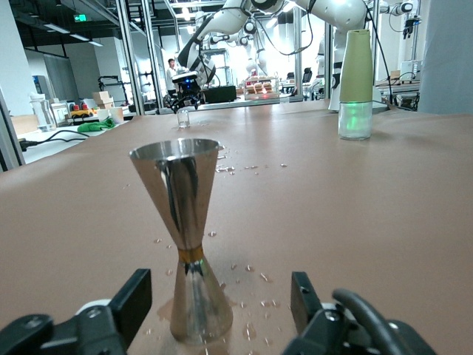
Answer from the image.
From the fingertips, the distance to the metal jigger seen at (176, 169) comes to 7.7cm.
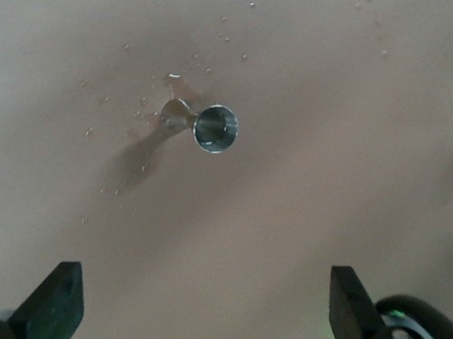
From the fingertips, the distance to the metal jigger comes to 26.3cm.
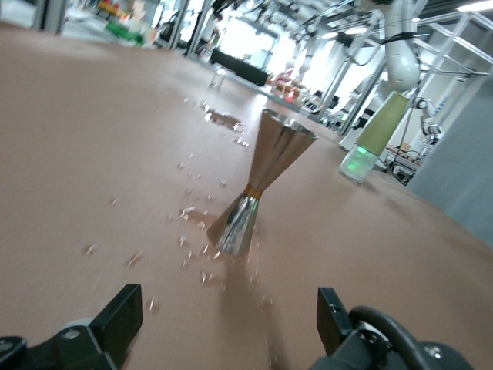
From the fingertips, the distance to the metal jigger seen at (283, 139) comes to 11.4cm.
